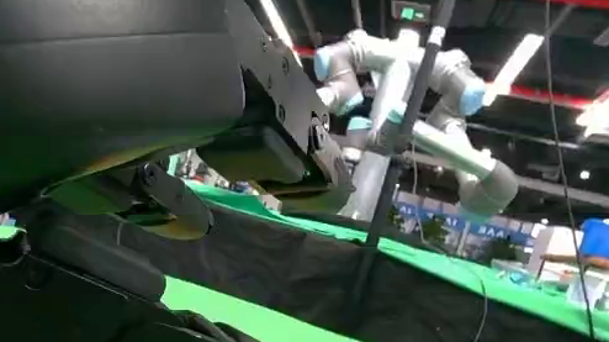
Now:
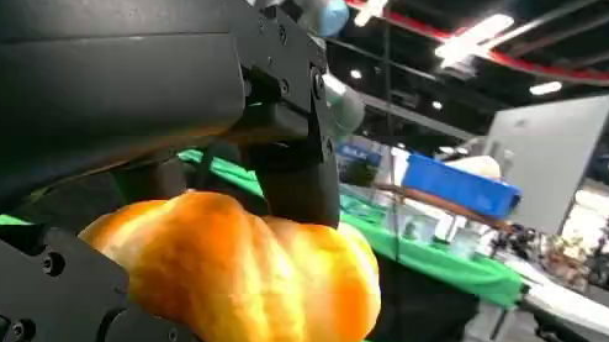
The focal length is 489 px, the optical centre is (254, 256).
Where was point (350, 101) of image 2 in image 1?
[504, 177]
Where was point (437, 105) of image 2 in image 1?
[584, 175]
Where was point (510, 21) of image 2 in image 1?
out of view
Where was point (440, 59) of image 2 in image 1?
[583, 127]
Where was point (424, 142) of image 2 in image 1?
[574, 215]
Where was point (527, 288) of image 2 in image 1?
out of view
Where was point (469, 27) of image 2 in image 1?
out of view
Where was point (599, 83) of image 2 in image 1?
out of view
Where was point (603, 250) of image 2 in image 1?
out of view
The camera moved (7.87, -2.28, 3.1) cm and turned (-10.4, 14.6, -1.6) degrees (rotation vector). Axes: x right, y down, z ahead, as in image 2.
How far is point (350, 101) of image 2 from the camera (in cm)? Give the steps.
Same point in image 1: (504, 177)
Lens distortion: small
Corrected for the turn = (504, 177) rotated by (10.4, -14.6, 1.6) degrees = (372, 99)
Shift in x = 372 - 350 = 22 px
Pixels from centre = 372 - 254 = 118 px
Depth = (focal length * move right - pixels from centre * move ahead) / shift = (489 * 7.87 - 118 * 3.1) / 22 = (3848.43 - 365.8) / 22 = 3482.63 / 22 = 158.3 cm
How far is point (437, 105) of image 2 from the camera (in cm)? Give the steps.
Same point in image 1: (584, 175)
Lens distortion: small
Corrected for the turn = (584, 175) rotated by (10.4, -14.6, 1.6) degrees = (439, 103)
Shift in x = 439 - 437 = 2 px, too small to triangulate
Depth by eye: about 581.5 cm
